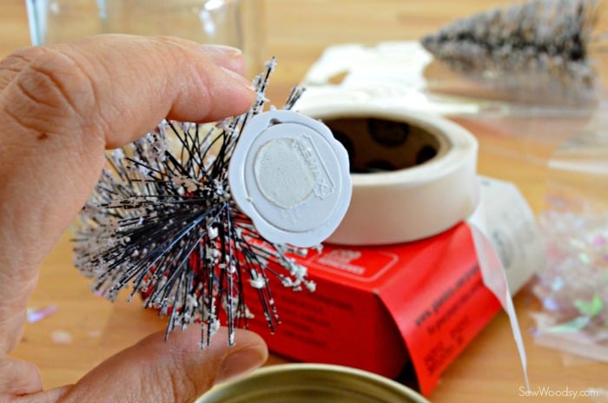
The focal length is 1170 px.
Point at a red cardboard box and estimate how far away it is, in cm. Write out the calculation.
Pixel: (384, 307)
Edge pixels: (250, 326), (490, 293)
Size in the image = sqrt((490 - 250)^2 + (326 - 293)^2) = 242 px
Real size ≈ 8.3 cm
Depth = focal length * real size / size in the image = 1170 * 8.3 / 242 = 40.1 cm
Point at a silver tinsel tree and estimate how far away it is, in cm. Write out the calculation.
Pixel: (183, 227)
Edge pixels: (142, 138), (233, 341)
Size in the image = sqrt((233 - 142)^2 + (341 - 138)^2) = 222 px
Real size ≈ 6.0 cm
Depth = focal length * real size / size in the image = 1170 * 6.0 / 222 = 31.6 cm
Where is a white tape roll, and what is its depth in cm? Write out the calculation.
Pixel: (405, 175)
Edge pixels: (309, 103), (462, 220)
Size in the image = sqrt((462 - 309)^2 + (220 - 103)^2) = 193 px
Real size ≈ 6.8 cm
Depth = focal length * real size / size in the image = 1170 * 6.8 / 193 = 41.2 cm
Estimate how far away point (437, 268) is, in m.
0.410
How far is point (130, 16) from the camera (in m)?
0.535
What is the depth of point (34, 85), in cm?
27.9
